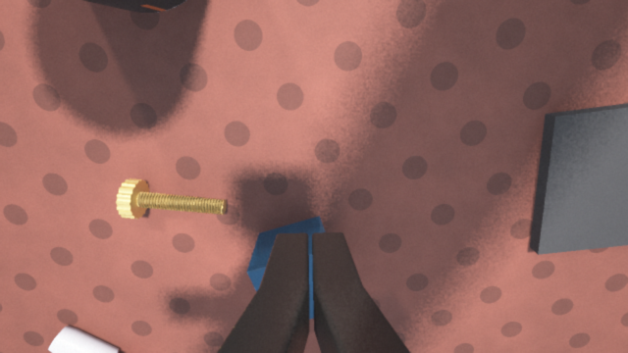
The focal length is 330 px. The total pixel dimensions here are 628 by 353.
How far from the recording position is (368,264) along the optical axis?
18.4 centimetres

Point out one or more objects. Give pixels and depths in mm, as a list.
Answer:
- bolt (140, 199): 157 mm
- tile (582, 180): 157 mm

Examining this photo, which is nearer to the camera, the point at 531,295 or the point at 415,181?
the point at 415,181

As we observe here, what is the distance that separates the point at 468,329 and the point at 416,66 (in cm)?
16.0

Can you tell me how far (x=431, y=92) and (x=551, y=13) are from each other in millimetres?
57

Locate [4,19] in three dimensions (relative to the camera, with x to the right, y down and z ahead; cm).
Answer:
(-13.3, -6.8, 14.1)

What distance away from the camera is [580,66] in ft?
0.48

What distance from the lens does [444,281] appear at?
18.7cm

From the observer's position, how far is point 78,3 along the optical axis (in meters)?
0.14

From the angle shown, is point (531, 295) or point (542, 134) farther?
point (531, 295)

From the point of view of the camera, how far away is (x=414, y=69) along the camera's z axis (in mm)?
146

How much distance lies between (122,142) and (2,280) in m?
0.12

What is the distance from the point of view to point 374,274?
18.6cm

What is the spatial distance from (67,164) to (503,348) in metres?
0.27

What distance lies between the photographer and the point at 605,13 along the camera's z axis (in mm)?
138

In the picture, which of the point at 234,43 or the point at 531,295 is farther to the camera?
the point at 531,295

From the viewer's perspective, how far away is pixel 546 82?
0.15 m

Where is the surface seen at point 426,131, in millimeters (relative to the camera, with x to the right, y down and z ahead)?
(54, -21, 157)
